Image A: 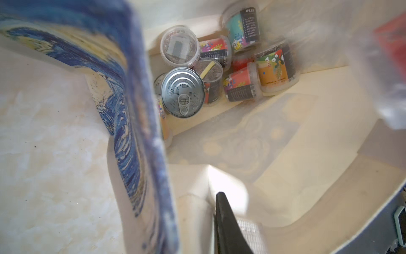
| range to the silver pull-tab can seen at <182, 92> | 224mm. |
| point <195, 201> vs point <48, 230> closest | Point <195, 201>. |
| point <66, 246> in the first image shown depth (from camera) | 240mm. |
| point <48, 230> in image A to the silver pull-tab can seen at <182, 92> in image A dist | 307mm. |
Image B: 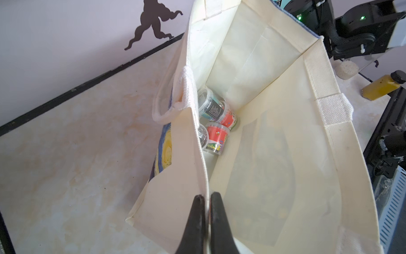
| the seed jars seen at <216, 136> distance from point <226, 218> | 292mm. |
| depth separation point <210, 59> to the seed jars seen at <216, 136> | 67mm. |
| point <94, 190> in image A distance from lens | 253mm. |
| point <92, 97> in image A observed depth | 253mm. |
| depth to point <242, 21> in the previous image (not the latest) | 265mm. |
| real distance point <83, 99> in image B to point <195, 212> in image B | 507mm. |
